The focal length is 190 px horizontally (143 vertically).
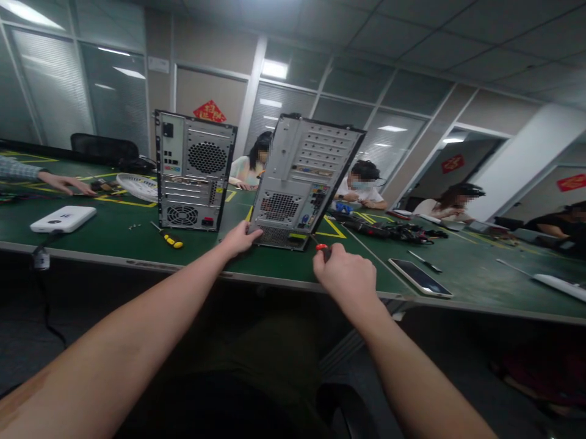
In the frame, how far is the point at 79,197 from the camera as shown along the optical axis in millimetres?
570

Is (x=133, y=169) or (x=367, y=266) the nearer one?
(x=367, y=266)

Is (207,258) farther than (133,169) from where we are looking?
No

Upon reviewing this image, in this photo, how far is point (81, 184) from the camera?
1.835ft

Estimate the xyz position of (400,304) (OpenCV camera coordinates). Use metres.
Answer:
(0.280, 0.301, 0.545)

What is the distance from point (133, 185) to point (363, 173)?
1.44m

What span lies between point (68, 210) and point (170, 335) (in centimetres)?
51.9

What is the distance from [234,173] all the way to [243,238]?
1.23 metres

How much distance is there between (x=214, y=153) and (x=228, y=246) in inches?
11.41

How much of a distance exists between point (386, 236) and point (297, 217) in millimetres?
521

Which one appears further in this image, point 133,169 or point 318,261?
point 133,169

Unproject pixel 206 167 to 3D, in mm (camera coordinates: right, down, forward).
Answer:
(-212, -170, 452)

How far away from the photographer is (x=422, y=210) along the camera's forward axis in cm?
196.0

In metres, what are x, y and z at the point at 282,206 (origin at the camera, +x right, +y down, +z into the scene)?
(-0.030, -0.041, 0.487)

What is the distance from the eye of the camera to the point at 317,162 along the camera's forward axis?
1.460 feet

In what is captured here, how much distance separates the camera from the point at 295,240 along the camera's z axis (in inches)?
21.71

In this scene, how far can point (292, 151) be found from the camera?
418 millimetres

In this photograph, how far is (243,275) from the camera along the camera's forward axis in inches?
15.77

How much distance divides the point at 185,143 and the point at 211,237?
13.30 inches

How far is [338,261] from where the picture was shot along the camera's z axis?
0.33 m

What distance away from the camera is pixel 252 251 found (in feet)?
1.74
